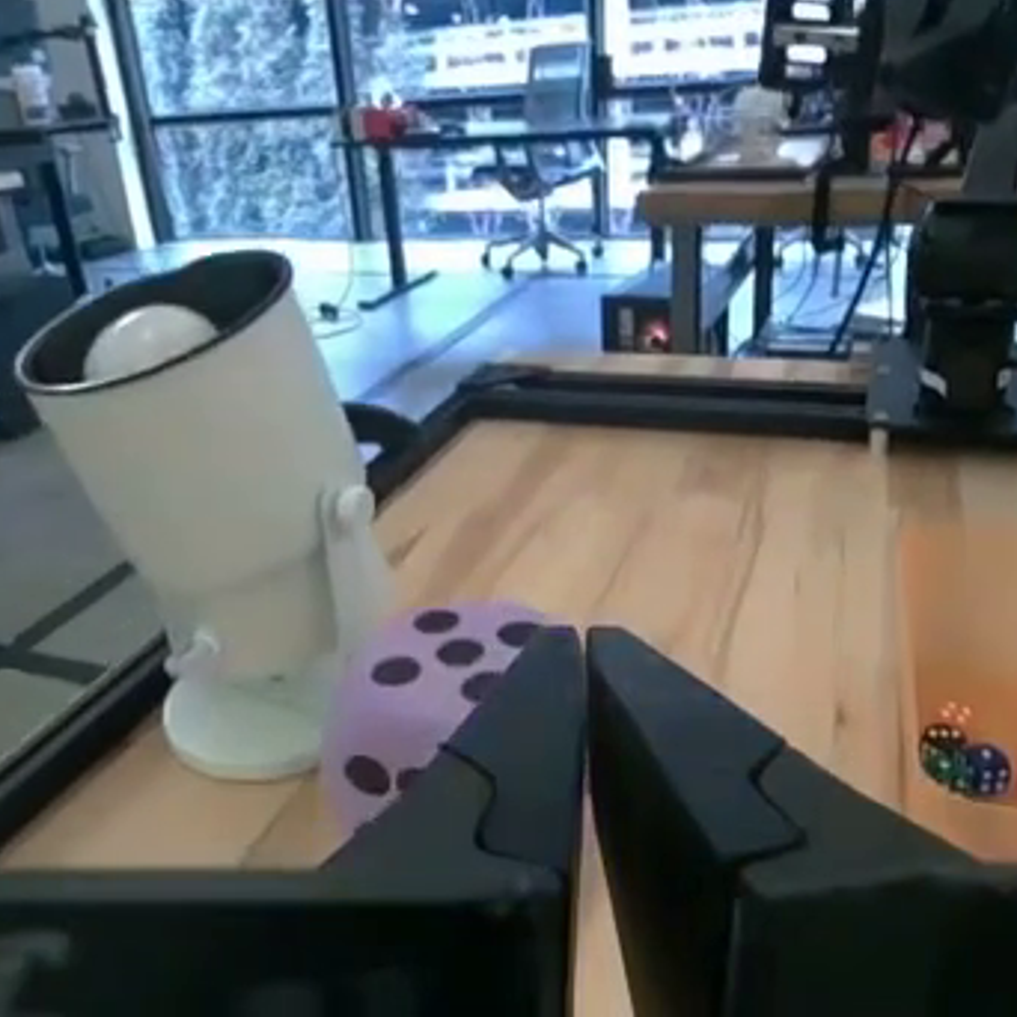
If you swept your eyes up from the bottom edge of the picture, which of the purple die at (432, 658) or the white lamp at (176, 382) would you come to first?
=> the purple die
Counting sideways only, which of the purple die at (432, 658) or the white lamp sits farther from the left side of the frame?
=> the purple die
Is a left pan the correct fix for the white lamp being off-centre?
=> yes
